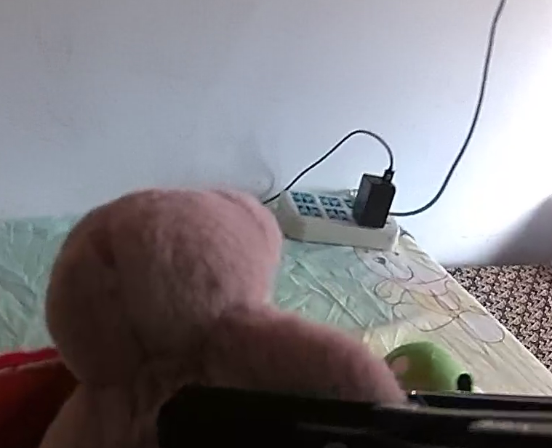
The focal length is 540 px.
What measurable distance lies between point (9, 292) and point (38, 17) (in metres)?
0.30

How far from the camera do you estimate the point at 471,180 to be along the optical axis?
1.05 metres

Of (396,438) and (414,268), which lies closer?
(396,438)

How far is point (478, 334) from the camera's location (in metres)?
0.63

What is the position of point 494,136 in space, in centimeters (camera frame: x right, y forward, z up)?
(43.4, 101.7, 18.8)

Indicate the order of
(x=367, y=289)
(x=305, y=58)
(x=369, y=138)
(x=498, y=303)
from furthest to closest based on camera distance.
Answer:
(x=498, y=303)
(x=369, y=138)
(x=305, y=58)
(x=367, y=289)

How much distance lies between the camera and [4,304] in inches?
18.99

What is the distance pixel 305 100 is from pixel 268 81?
2.80 inches

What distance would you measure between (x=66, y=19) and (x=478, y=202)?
86.3 centimetres

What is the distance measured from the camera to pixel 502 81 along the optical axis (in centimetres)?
95.5

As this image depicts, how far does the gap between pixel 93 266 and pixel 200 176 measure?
0.64 metres

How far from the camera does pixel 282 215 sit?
0.75 metres

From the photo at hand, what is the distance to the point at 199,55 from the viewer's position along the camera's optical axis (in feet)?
2.17

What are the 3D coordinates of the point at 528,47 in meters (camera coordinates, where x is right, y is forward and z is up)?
(0.488, 0.942, 0.362)

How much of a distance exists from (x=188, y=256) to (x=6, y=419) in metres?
0.21

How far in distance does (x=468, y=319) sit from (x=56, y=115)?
56.3 centimetres

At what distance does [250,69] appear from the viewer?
70.5 centimetres

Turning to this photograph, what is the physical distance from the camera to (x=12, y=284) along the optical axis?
0.51 m

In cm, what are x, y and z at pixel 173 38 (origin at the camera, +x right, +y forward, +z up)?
(-11.9, 63.2, 23.1)

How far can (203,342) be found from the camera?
0.369ft

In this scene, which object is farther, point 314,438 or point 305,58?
point 305,58

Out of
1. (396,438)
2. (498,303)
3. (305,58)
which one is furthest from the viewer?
(498,303)

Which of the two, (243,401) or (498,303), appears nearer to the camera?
(243,401)
